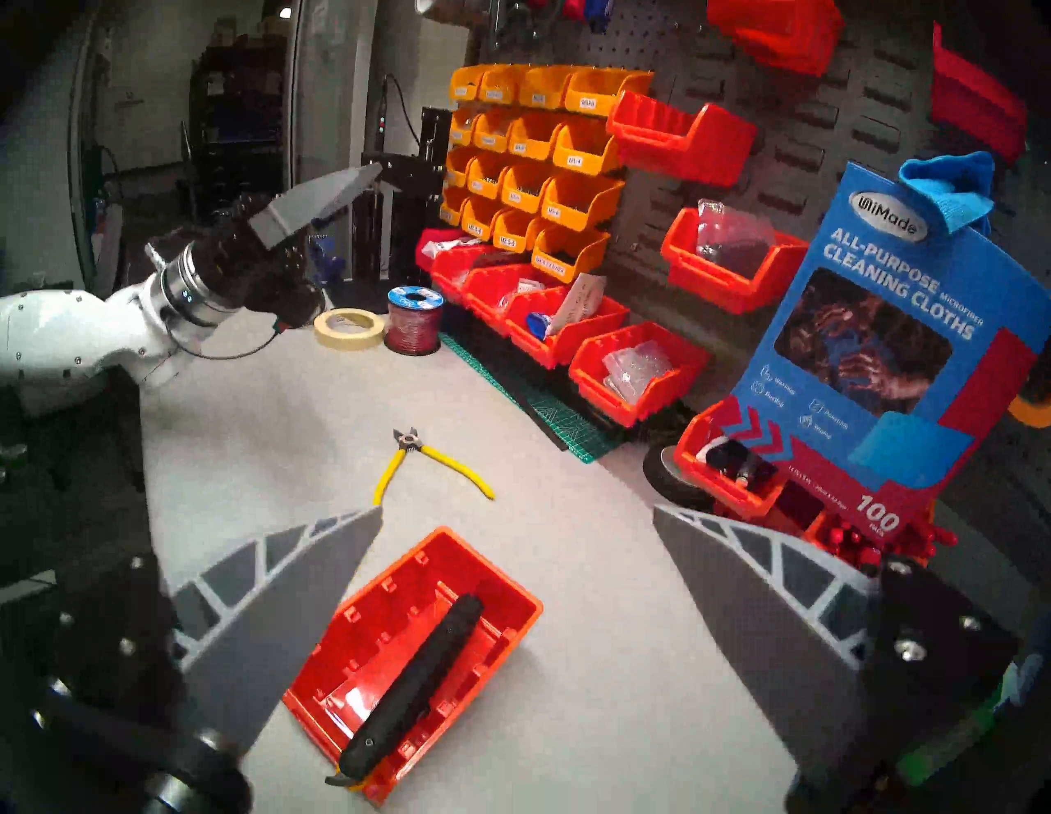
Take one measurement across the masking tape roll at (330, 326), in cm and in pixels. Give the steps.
True size: about 11.2 cm
Opposite edges: (314, 329), (384, 329)
Apparent size = 384 - 314 = 70 px
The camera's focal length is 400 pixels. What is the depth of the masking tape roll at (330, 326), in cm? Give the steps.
Depth = focal length * true size / apparent size = 400 * 11.2 / 70 = 64.0 cm
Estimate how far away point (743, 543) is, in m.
0.08
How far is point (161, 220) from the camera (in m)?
2.92
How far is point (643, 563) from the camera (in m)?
0.41
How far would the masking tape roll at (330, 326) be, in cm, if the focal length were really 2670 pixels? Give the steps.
Depth = focal length * true size / apparent size = 2670 * 11.2 / 70 = 427.2 cm
